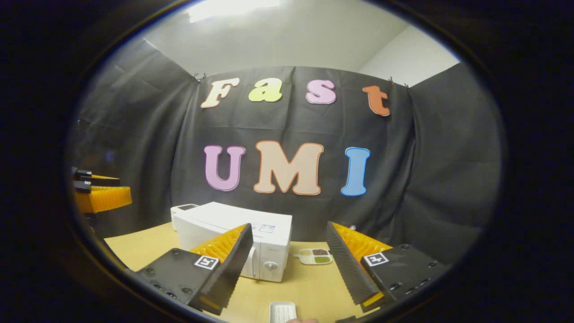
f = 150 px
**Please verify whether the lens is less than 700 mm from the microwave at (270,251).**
Yes.

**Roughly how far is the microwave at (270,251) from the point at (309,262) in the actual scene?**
~321 mm.

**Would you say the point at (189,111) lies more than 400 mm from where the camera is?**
Yes.

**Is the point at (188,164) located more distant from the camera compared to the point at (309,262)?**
Yes.

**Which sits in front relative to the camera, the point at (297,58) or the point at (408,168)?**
The point at (408,168).

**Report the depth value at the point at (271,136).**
~803 mm.

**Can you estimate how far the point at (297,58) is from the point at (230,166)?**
~1994 mm.

